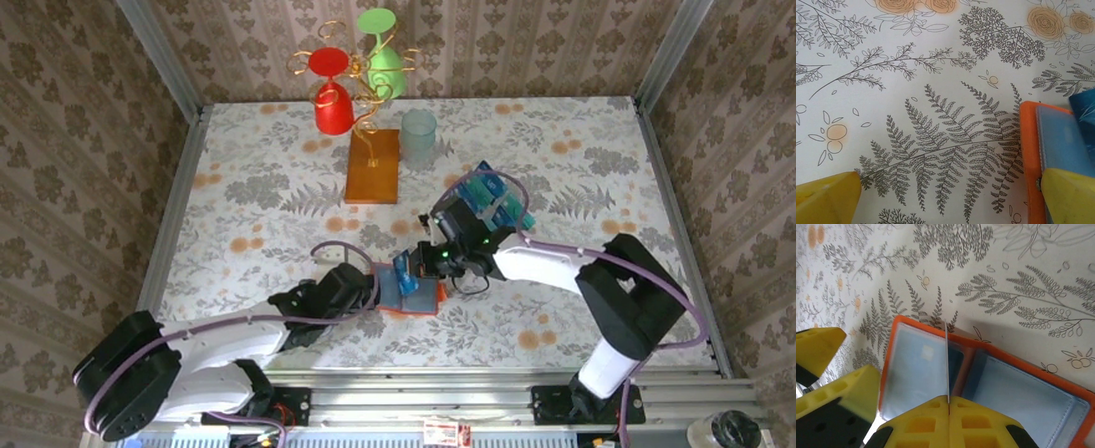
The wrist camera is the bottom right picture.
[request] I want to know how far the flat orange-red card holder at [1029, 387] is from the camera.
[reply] 11.1 cm
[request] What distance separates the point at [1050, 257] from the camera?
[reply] 10.4 cm
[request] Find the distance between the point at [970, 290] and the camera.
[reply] 13.8 cm
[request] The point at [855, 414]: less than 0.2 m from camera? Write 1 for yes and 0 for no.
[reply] 1
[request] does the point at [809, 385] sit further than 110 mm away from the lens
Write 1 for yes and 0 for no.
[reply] 1
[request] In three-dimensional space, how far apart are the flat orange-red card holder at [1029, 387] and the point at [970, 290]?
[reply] 7.9 cm
